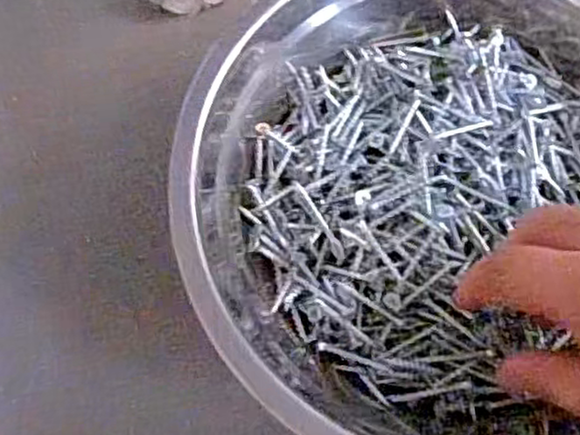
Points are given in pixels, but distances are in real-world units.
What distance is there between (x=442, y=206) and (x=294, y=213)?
6.7 cm

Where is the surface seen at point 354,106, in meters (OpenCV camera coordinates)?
(0.031, -0.053, 0.325)

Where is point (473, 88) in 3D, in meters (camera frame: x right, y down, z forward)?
(0.087, -0.061, 0.318)

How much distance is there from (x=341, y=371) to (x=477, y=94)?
14.2 cm

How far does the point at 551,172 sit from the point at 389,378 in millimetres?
122

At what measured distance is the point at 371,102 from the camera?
0.33 metres

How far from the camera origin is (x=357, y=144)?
12.51 inches

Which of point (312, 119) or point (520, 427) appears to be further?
point (312, 119)

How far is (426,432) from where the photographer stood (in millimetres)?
290

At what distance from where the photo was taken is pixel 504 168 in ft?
1.02

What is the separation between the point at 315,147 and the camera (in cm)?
31.7

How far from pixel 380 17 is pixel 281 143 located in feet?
0.32

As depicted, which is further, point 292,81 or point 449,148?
point 292,81

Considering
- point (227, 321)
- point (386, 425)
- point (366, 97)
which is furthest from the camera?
point (366, 97)

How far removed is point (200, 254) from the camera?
273 mm

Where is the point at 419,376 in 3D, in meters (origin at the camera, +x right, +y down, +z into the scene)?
(0.055, 0.068, 0.293)

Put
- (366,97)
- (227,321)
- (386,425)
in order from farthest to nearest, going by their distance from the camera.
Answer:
(366,97) → (386,425) → (227,321)

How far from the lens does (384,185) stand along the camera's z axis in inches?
12.14

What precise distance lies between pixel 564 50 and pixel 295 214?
17.0cm

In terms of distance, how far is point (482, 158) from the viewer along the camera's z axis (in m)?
0.31

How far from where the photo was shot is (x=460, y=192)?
0.31 meters

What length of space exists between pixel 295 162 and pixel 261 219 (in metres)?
0.03
